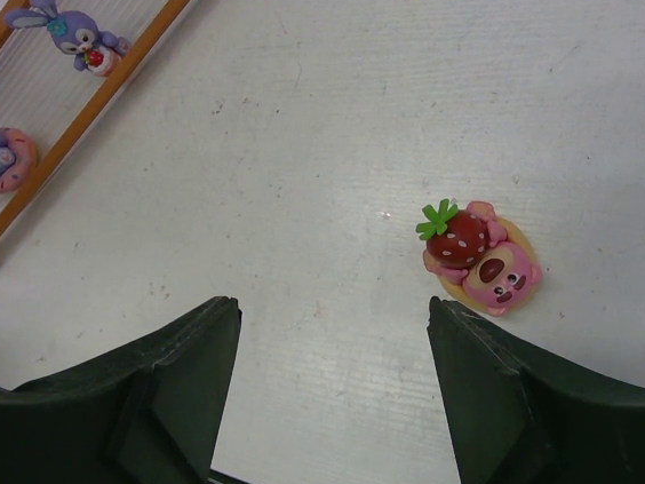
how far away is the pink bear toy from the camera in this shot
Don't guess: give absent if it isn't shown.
roughly 9.0 inches

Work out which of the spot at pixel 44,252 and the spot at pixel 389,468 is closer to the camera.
the spot at pixel 389,468

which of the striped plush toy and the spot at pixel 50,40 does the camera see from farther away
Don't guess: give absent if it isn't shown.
absent

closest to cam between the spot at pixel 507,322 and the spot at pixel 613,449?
the spot at pixel 613,449

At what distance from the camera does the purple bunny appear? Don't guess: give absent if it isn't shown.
roughly 14.0 inches

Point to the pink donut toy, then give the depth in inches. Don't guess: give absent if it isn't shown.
24,150, 16.2 inches

